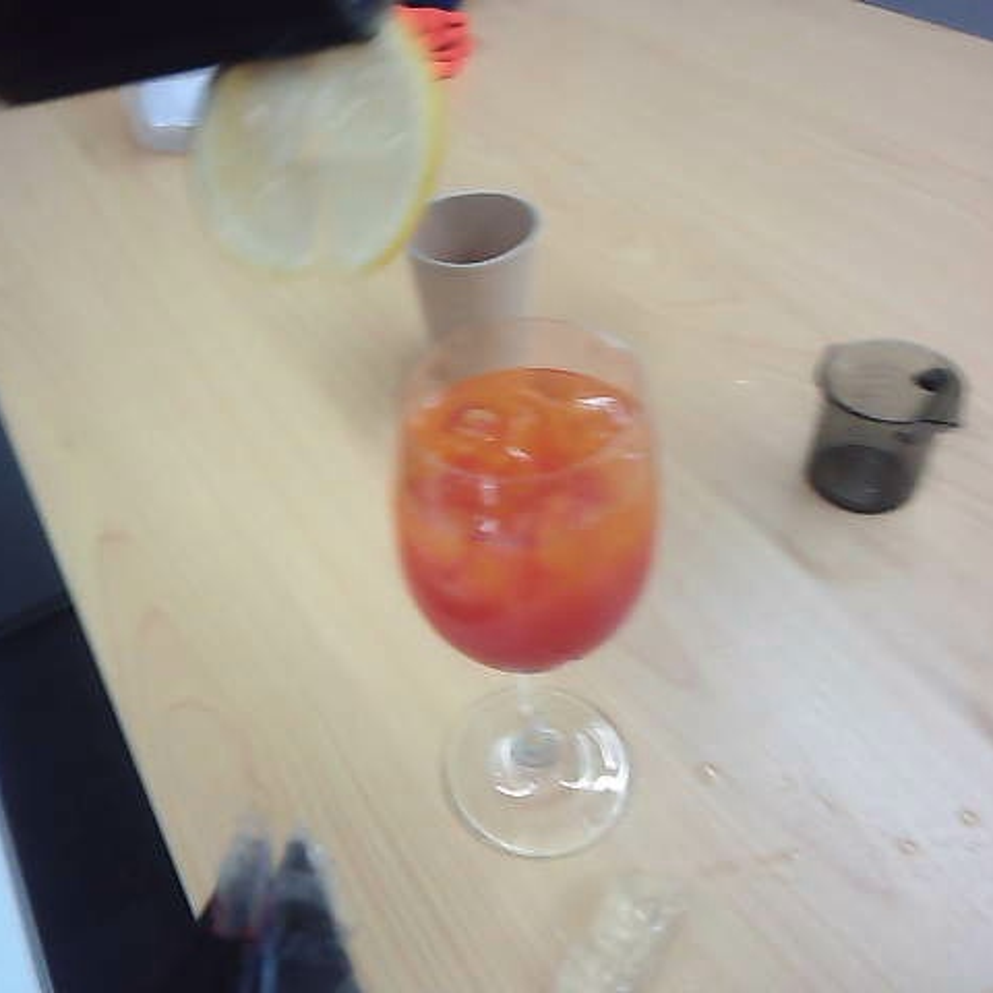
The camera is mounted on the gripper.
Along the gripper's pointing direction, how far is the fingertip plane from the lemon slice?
5.9in
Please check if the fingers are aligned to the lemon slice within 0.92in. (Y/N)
N
